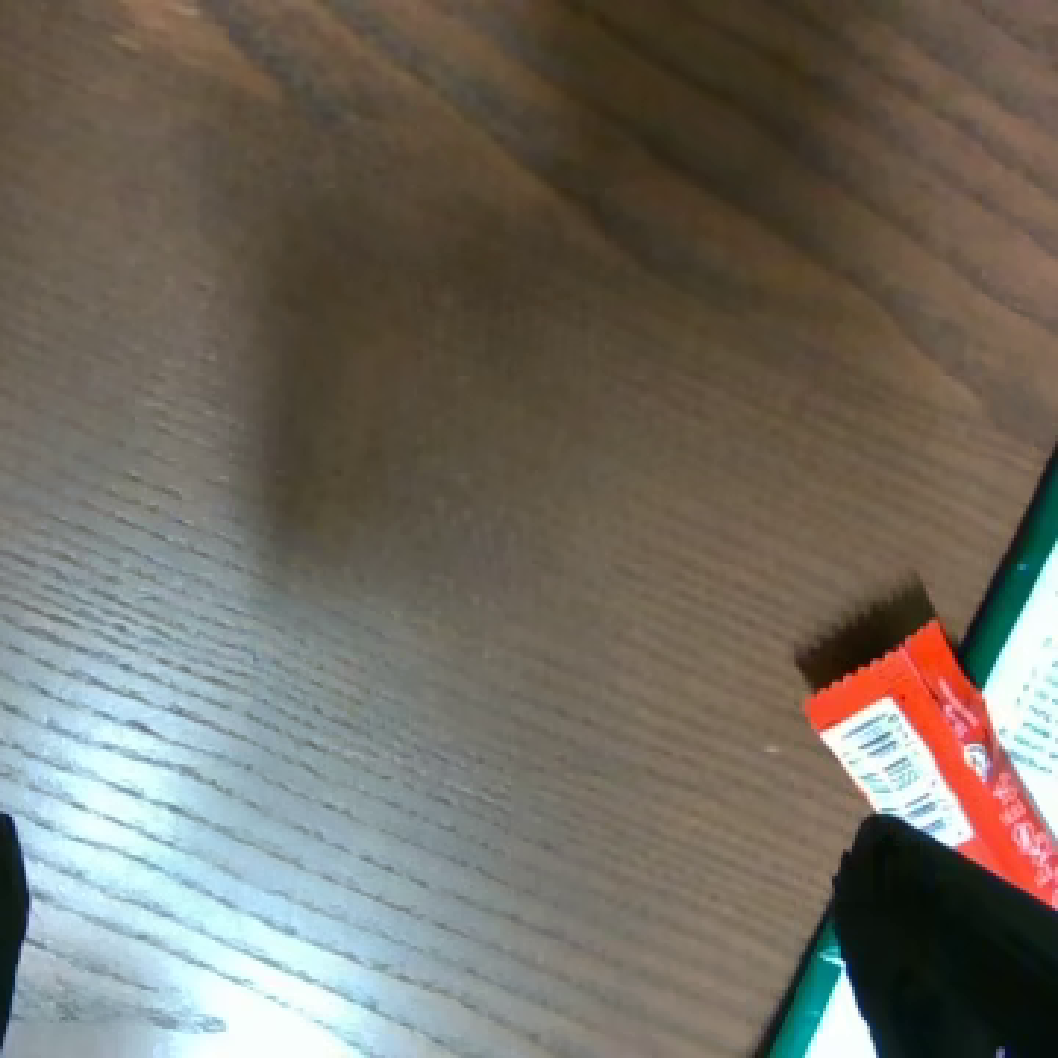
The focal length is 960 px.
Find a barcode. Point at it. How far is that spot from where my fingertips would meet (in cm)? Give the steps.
Where the fingertips would meet: at (415, 868), depth ≈ 9.5 cm
Barcode: at (877, 747), depth ≈ 19.2 cm
Forward = object depth - fingertip depth = 19.2 - 9.5 = 9.7 cm
Right of the fingertips ≈ 9.3 cm
Down from the fingertips ≈ 1.0 cm
Total distance = sqrt(forward^2 + right^2 + down^2) = sqrt(9.7^2 + 9.3^2 + 1.0^2) = 13.5 cm
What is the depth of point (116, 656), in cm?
19.6
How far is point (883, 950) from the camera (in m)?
0.09
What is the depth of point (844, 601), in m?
0.20
